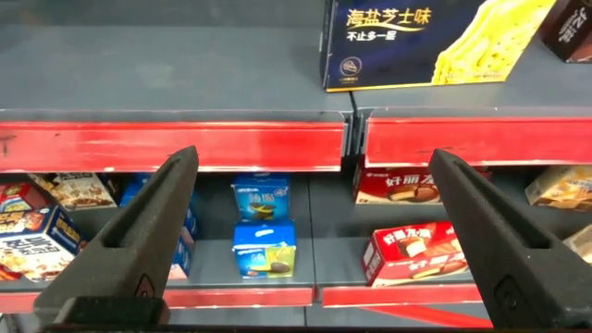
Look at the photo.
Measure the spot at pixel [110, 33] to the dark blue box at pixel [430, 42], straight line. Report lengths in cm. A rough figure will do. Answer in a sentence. A string stretched from the spot at pixel [110, 33] to the dark blue box at pixel [430, 42] would measure 31 cm.
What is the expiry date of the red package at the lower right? The expiry date cannot be determined from this photo.
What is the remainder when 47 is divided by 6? The remainder is 5.
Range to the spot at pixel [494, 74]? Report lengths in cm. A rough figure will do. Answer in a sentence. Relative to the camera, the spot at pixel [494, 74] sits at a depth of 24 cm.
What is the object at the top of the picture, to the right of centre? A dark blue and yellow box
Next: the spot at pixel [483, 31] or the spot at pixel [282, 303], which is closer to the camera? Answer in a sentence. Between the spot at pixel [483, 31] and the spot at pixel [282, 303], the one that comes first in depth is the spot at pixel [483, 31].
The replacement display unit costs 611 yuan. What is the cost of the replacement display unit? 611 yuan
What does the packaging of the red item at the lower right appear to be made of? Thin cardboard
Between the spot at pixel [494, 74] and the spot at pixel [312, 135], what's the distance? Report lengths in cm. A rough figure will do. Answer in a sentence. The segment joining the spot at pixel [494, 74] and the spot at pixel [312, 135] has a length of 16 cm.
